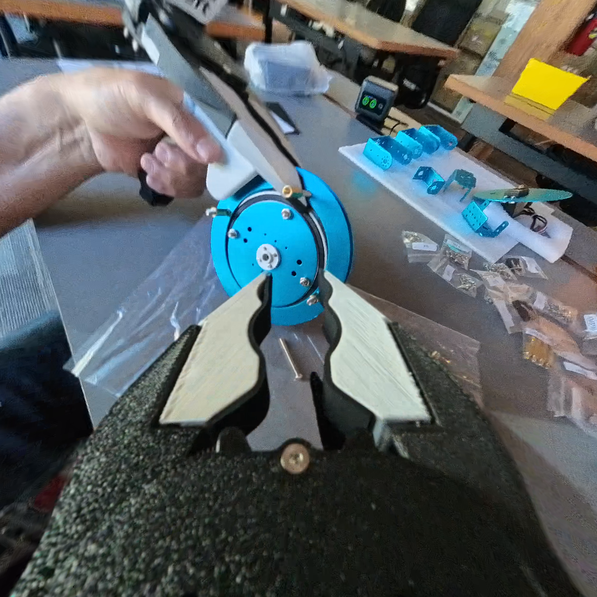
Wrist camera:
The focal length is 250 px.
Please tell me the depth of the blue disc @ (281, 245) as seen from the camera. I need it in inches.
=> 7.2
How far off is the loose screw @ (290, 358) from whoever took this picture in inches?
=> 8.1
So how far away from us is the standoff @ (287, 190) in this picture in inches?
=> 6.4
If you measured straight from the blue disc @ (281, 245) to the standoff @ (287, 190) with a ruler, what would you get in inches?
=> 1.5
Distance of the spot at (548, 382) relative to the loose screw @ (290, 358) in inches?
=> 9.9
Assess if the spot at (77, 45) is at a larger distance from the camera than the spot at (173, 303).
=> Yes
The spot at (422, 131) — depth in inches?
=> 20.3
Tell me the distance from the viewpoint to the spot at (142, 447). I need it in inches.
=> 2.2
